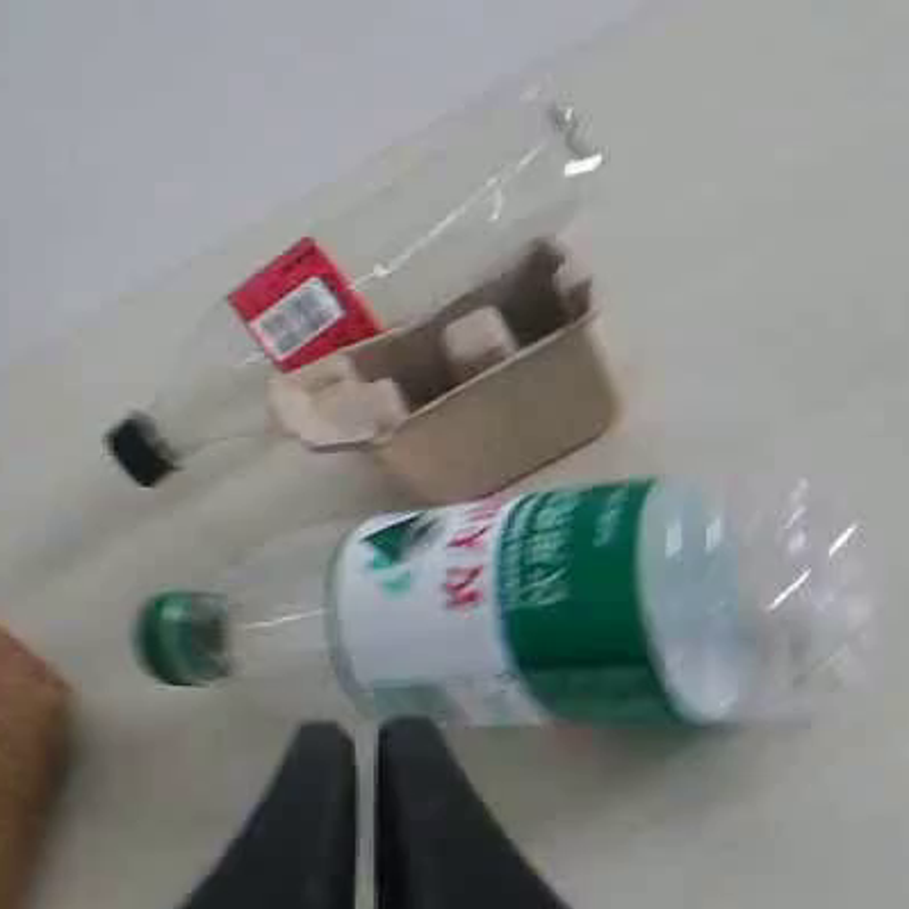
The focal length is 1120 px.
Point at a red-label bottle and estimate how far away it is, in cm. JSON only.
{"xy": [308, 320], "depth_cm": 46.3}
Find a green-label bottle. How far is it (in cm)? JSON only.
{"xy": [557, 602], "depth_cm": 27.4}
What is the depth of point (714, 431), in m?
0.362
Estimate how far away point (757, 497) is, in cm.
33.4
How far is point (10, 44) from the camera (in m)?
0.610
